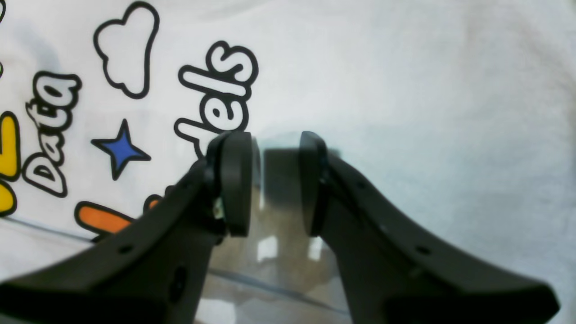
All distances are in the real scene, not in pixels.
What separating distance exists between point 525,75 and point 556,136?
32 millimetres

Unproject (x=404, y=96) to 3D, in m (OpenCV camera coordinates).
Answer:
(0.056, -0.032, 0.118)

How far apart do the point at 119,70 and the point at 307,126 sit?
0.338 ft

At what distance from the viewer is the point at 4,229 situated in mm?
147

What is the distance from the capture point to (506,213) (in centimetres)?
12.0

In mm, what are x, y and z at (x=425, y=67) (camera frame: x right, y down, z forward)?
(65, -45, 116)

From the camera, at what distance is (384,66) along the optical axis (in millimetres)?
117

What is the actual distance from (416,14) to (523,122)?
0.071m

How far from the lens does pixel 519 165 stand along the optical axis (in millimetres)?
116

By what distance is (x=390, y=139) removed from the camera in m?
0.121

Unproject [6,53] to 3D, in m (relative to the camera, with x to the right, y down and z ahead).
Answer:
(-0.154, -0.059, 0.131)

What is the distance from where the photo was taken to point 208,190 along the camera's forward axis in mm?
85

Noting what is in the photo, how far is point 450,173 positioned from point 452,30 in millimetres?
67

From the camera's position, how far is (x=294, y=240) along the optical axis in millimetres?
132

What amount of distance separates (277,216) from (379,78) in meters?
0.086

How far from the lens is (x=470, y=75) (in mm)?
114

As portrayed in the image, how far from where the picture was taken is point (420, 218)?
0.124 meters
